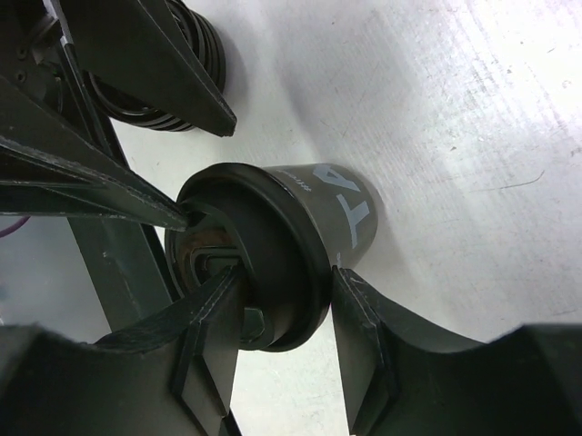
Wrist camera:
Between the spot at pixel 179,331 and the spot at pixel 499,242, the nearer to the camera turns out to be the spot at pixel 179,331.
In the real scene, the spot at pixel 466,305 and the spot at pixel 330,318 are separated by nine centimetres, point to point.
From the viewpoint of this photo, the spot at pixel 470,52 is eighteen centimetres away.
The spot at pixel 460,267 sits twenty centimetres from the camera.
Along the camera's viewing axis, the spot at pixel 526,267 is eighteen centimetres out.
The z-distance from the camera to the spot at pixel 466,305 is twenty centimetres.
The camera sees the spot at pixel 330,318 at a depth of twenty-five centimetres.
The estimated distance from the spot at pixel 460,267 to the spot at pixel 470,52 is eleven centimetres.
